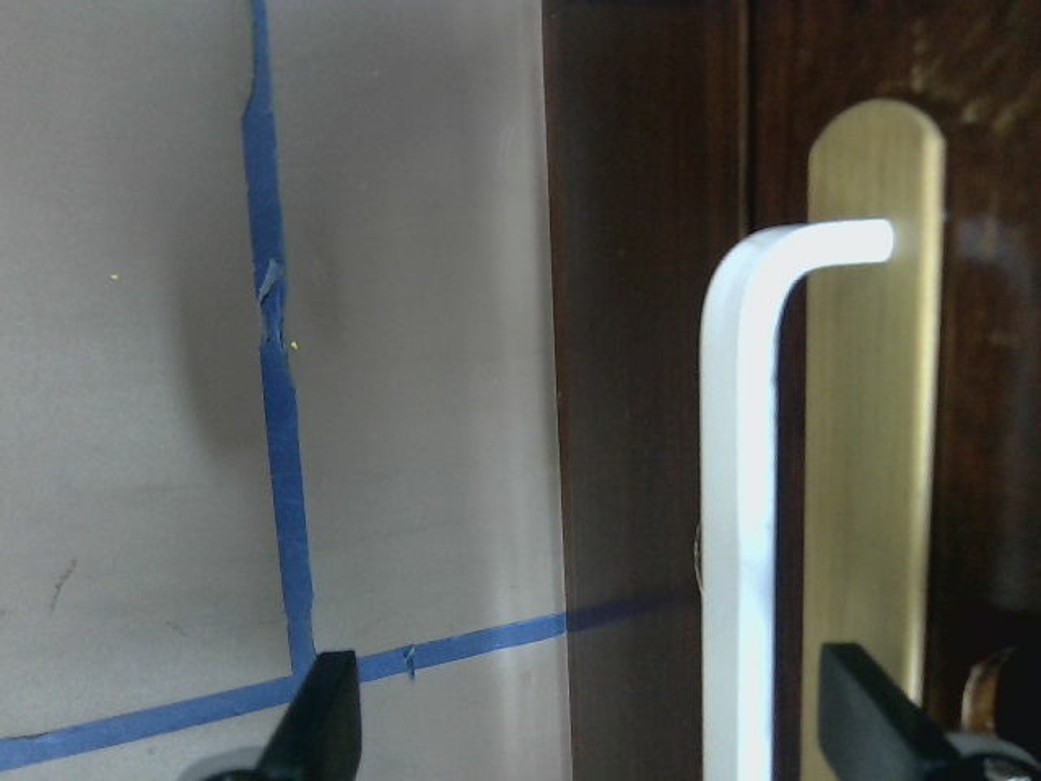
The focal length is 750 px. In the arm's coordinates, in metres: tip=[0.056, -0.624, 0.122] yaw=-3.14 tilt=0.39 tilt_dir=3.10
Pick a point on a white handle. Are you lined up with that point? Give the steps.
White handle: pixel (757, 275)
Going straight down, the gripper lands at: (429, 511)
Offset right in the picture ≈ 0.016 m
Offset up in the picture ≈ 0.081 m
Picture right, in the arm's axes = (cos(yaw), sin(yaw)) = (cos(-3.14), sin(-3.14)) = (-1.000, -0.002)
Picture up, in the arm's axes = (-sin(yaw), cos(yaw)) = (0.002, -1.000)
Move = offset right * picture right + offset up * picture up = 0.016 * (-1.000, -0.002) + 0.081 * (0.002, -1.000) = (-0.016, -0.081) m
Target = tip + move = (0.056, -0.624) + (-0.016, -0.081) = (0.040, -0.705) m
Distance to move = sqrt((-0.016)^2 + (-0.081)^2) = 0.083 m
Lined up (within 0.02 m)? 0.083 >= 0.02, so no
